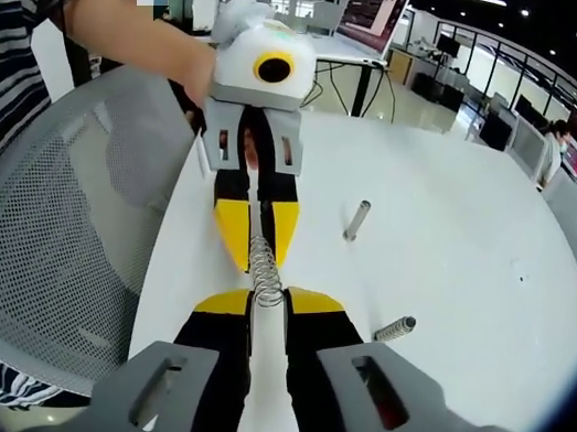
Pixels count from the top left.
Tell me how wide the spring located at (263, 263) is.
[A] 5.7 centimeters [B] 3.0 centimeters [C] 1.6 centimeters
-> C
